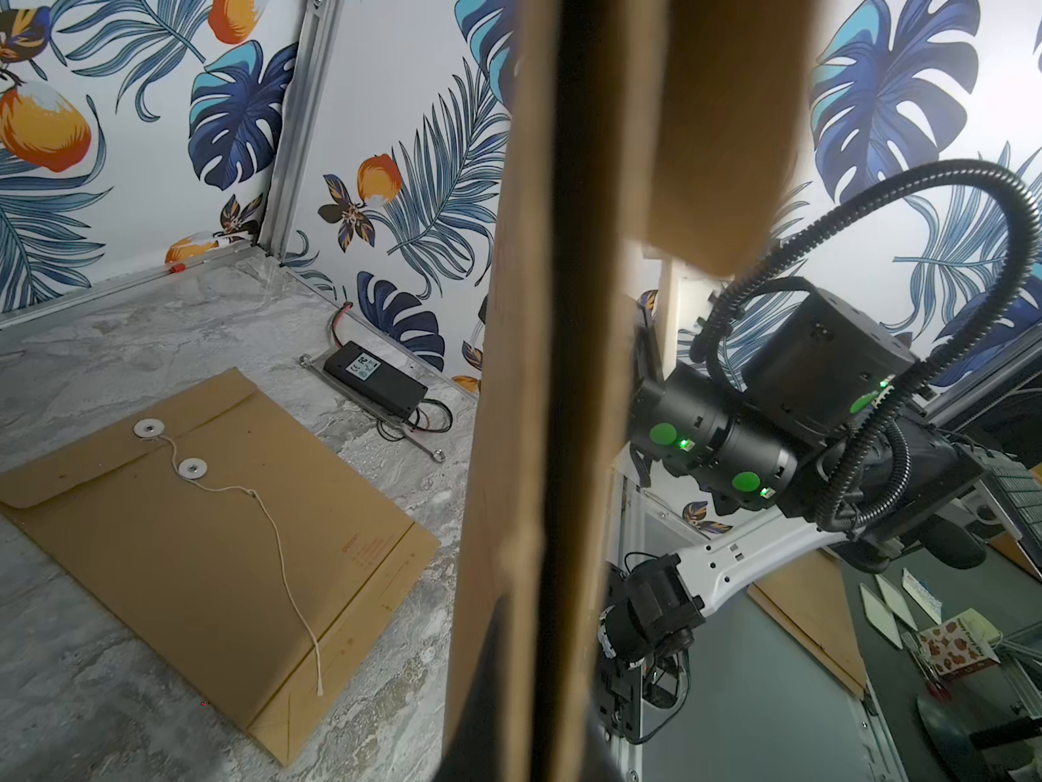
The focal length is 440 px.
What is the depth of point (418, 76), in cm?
63.9
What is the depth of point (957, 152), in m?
0.510
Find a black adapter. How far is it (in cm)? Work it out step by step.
Position in the image: (354, 365)
Opposite edges: (333, 353), (417, 405)
Size in pixels = √((417 - 333)² + (405 - 353)²) = 99 px
Physical size ≈ 14.1 cm
Distance from the camera = focal length × physical size / size in pixels = 440 × 14.1 / 99 = 62.7 cm
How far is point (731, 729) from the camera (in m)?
0.588
